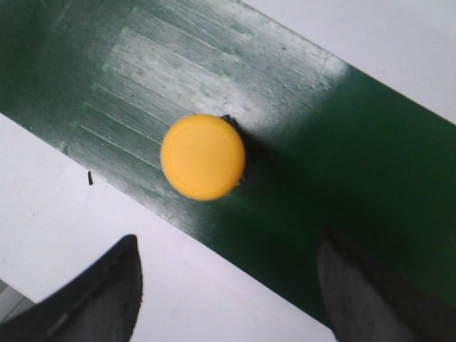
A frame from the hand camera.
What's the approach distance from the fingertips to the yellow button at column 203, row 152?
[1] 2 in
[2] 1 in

1

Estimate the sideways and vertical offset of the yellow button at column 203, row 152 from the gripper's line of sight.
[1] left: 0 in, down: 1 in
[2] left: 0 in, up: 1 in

2

